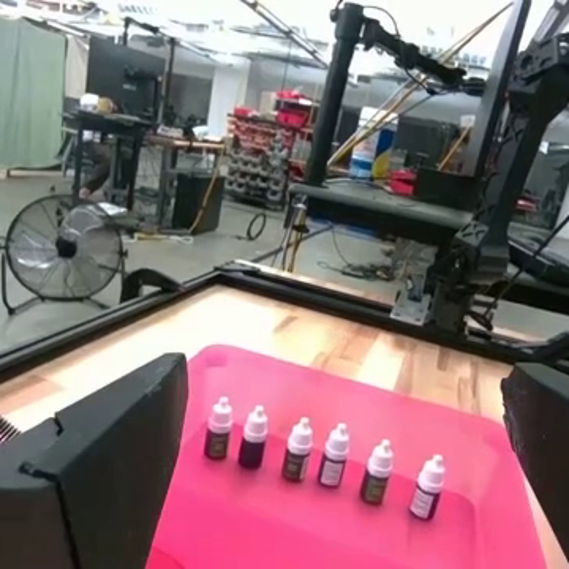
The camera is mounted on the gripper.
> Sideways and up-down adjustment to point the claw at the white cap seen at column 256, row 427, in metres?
Correction is 0.051 m to the left and 0.196 m down.
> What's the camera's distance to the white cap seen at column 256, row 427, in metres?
That's 0.423 m.
